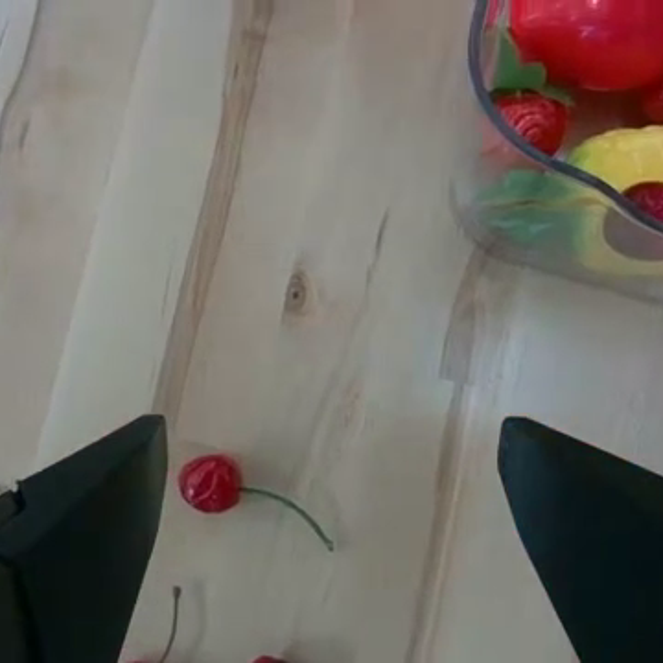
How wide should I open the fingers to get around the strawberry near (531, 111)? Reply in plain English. It measures about 1.5 cm.
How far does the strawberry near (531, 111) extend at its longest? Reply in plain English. close to 2.5 cm
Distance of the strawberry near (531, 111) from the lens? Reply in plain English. I'd estimate 20.3 cm.
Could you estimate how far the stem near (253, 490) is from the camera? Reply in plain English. Maybe 23.5 cm.
